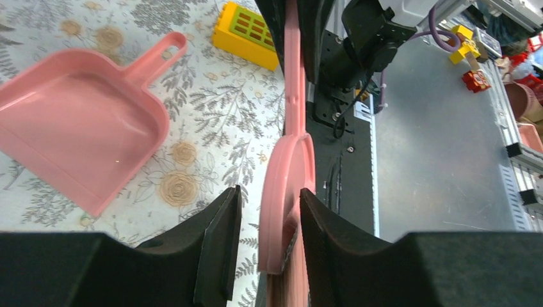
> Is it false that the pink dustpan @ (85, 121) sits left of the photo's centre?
no
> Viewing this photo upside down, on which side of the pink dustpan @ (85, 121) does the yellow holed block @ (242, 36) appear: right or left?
left
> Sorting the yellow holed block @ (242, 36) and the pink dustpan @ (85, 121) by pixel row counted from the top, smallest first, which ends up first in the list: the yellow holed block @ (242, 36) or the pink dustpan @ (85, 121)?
the yellow holed block
